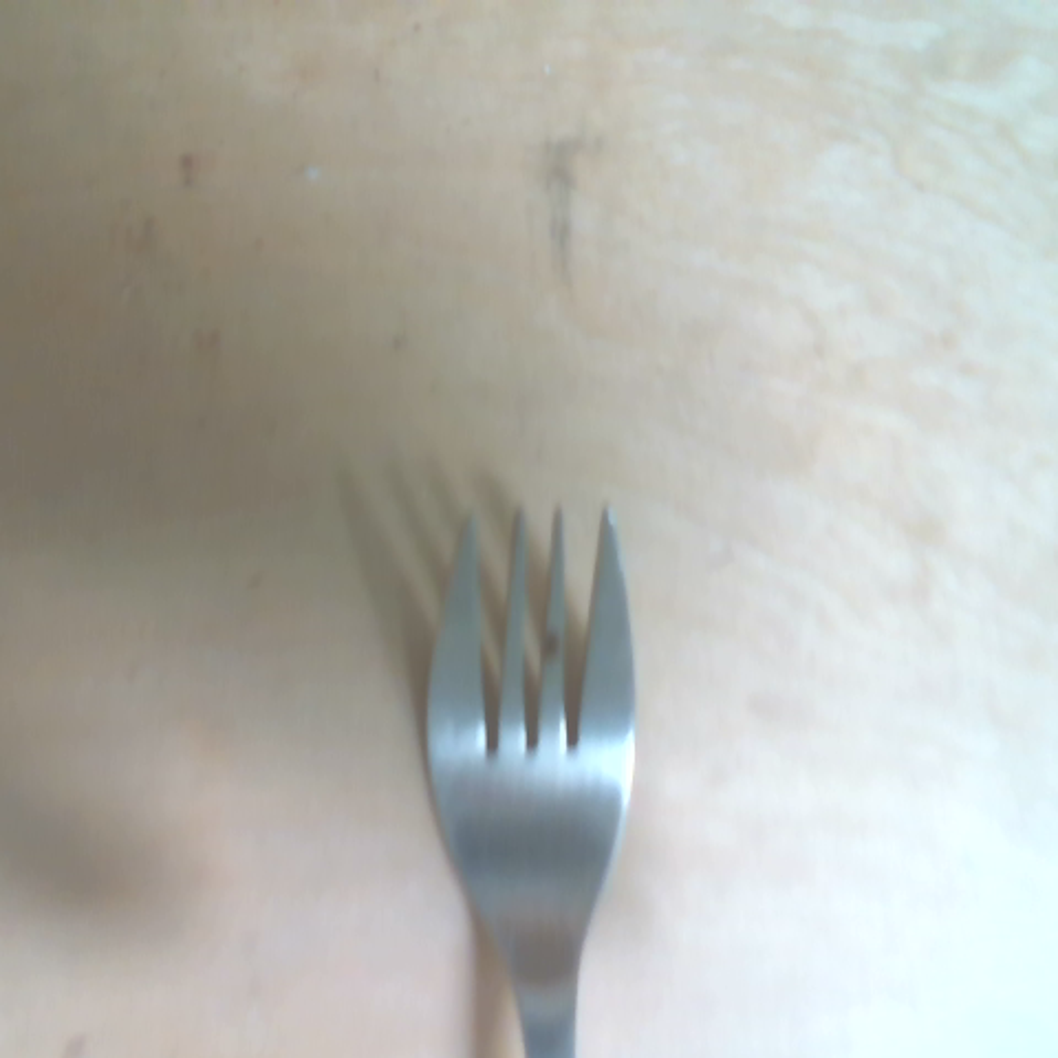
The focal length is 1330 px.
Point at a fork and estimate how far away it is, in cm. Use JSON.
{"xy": [532, 805], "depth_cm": 18.2}
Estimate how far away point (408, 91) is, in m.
0.184
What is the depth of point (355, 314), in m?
0.184
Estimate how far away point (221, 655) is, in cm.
18.4
